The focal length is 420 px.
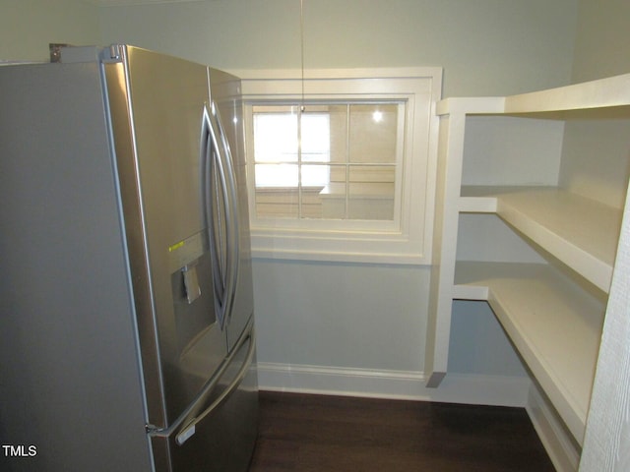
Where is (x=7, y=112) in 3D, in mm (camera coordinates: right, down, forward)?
(-780, -313, 1075)

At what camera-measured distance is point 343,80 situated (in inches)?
81.7

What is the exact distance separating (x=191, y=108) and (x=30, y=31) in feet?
3.42

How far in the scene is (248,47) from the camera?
2.11 m

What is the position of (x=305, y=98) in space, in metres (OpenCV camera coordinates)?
(-0.05, -0.69, 2.14)

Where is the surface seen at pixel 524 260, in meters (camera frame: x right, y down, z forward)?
(1.08, 0.13, 2.20)

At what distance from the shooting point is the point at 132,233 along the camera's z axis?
110cm

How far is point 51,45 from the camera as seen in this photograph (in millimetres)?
1042

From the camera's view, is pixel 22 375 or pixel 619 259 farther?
pixel 22 375

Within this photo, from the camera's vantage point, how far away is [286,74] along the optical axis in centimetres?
210

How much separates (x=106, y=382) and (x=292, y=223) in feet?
4.34

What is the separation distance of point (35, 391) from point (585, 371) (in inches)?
63.1

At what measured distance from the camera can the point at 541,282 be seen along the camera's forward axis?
1.96 meters

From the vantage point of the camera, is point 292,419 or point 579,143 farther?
point 292,419

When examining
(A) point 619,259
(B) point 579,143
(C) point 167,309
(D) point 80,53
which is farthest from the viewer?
(B) point 579,143

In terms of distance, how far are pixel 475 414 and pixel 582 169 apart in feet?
4.54

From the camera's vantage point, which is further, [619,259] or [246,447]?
[246,447]

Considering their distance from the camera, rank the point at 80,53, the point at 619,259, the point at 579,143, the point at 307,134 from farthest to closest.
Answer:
the point at 307,134 → the point at 579,143 → the point at 80,53 → the point at 619,259

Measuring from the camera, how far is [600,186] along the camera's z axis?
1.67m

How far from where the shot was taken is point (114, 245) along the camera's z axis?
112 centimetres

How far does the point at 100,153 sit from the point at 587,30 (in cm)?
195

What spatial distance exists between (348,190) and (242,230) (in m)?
0.78

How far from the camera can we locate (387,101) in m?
2.15
